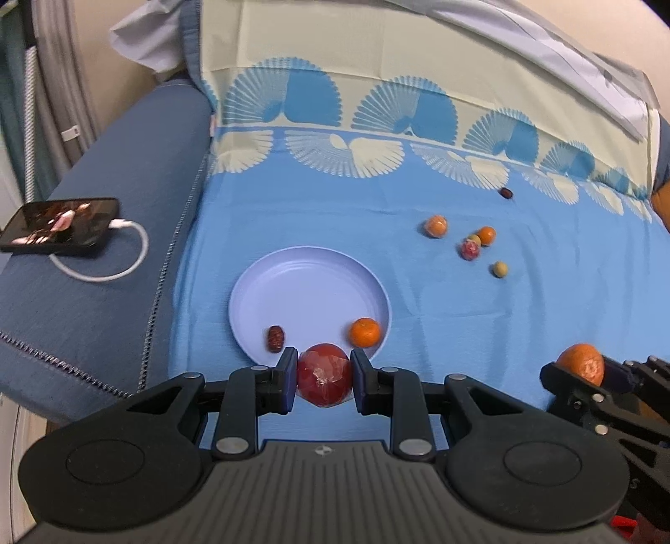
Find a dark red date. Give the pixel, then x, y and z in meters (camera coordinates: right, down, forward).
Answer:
(275, 338), at (-0.058, 0.068, 0.353)

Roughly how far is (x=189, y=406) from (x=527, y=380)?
433 millimetres

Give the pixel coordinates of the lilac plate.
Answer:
(310, 280)

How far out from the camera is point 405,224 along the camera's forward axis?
529 millimetres

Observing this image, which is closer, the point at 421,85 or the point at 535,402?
the point at 535,402

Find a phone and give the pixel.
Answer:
[59, 226]

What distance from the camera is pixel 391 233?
511 mm

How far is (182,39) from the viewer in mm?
476

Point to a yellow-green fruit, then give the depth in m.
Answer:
(499, 269), 0.463 m

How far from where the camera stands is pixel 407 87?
1.984 ft

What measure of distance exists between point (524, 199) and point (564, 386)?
0.642 m

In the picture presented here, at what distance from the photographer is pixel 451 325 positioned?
40.4cm

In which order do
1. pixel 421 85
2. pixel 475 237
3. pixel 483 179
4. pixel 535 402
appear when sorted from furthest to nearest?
pixel 483 179
pixel 421 85
pixel 475 237
pixel 535 402

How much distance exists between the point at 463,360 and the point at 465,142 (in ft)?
1.976

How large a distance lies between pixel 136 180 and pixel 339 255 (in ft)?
0.976

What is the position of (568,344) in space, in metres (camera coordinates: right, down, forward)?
(0.396, 0.106, 0.388)

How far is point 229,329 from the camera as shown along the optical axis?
0.370m

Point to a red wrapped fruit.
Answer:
(323,381)

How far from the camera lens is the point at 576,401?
0.129 m

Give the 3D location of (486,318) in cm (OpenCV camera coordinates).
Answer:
(23.6, 5.8, 41.4)

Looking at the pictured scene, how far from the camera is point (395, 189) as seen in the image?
0.589 meters

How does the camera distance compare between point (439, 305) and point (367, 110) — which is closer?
point (439, 305)
